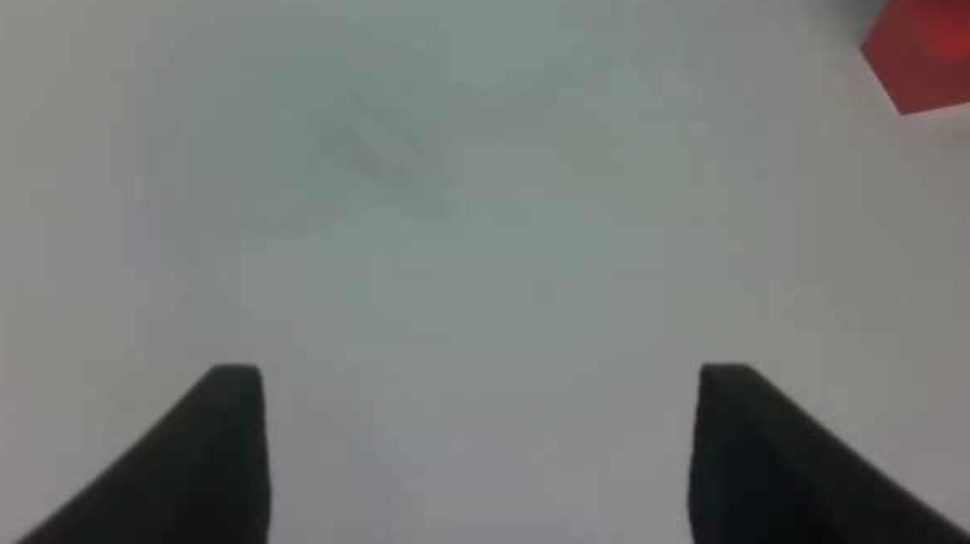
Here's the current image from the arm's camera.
[INFO] the red cube L/R: right
